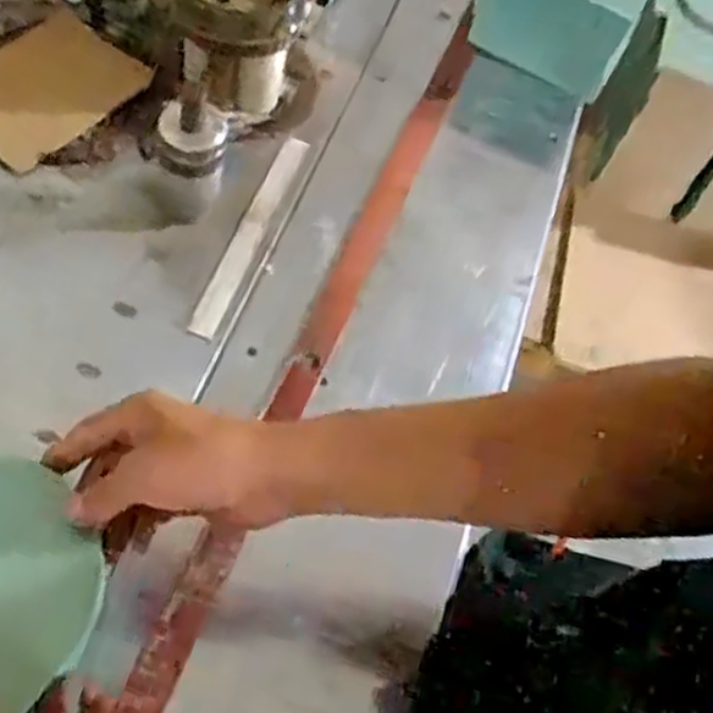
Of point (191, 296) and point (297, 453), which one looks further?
point (191, 296)

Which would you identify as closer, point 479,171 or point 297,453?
point 297,453

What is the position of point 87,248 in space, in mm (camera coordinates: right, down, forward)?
(-222, -88, 712)

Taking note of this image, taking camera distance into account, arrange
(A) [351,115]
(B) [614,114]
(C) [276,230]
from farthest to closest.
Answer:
(B) [614,114]
(A) [351,115]
(C) [276,230]

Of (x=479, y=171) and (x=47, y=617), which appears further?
(x=479, y=171)

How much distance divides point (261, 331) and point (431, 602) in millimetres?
279

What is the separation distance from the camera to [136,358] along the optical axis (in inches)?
26.62

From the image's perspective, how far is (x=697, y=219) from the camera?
1.718 metres

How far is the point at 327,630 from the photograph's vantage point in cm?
79.7

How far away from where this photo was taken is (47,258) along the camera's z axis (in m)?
0.706

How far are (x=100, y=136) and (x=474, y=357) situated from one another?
38.1cm

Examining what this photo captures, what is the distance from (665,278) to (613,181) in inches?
8.91

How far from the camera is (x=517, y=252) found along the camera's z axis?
0.847 m

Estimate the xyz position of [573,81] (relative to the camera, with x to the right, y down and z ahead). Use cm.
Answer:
(22.1, -28.2, 91.2)

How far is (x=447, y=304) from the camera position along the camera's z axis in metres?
0.787

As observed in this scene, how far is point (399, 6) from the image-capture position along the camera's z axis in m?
0.929

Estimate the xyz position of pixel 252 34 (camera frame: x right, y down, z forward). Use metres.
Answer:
(-0.087, -0.274, 0.727)

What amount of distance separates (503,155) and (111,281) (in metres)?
0.434

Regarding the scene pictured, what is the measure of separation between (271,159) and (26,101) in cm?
23.6

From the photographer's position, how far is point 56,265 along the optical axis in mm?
703

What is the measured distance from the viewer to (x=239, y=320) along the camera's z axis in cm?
71.7

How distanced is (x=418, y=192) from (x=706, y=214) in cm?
105.1

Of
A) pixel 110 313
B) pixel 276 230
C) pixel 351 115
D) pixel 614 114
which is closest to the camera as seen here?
pixel 110 313
